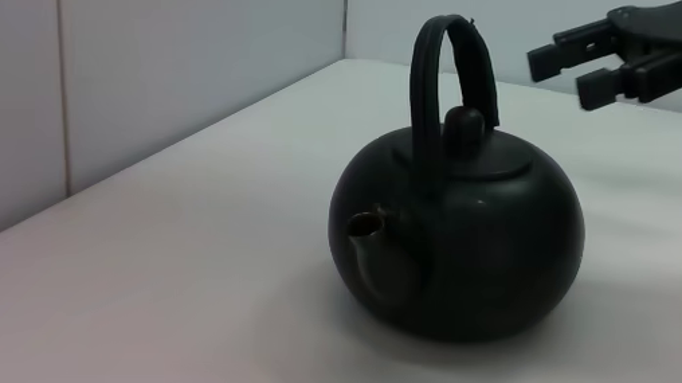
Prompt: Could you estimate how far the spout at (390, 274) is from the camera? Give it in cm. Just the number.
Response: 35.4

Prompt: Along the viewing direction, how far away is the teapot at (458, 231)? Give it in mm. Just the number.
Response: 373

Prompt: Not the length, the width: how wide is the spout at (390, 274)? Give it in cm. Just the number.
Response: 2.1

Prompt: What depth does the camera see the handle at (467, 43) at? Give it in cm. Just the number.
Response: 44.0

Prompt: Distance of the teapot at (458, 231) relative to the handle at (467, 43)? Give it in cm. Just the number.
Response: 11.2

